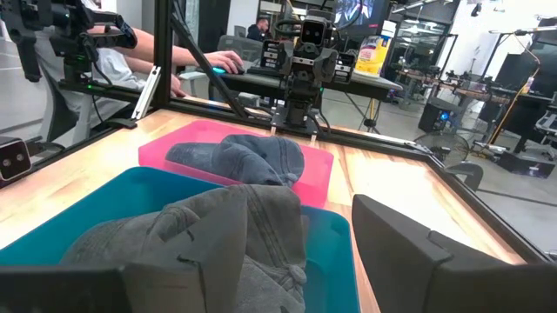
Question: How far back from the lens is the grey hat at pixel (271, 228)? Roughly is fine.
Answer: Around 241 mm.

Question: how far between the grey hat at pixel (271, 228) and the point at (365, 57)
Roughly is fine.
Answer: Around 1033 mm.

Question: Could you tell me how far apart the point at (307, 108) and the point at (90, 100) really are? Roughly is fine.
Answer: Around 591 mm.

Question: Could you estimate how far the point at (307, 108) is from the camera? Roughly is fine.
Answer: Around 732 mm.

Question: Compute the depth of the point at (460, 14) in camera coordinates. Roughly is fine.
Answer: Around 4023 mm.

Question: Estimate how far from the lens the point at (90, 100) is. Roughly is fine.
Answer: Around 765 mm.

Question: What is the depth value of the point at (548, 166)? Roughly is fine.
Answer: Around 3413 mm.

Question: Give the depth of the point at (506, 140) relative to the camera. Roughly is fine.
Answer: Around 3650 mm.

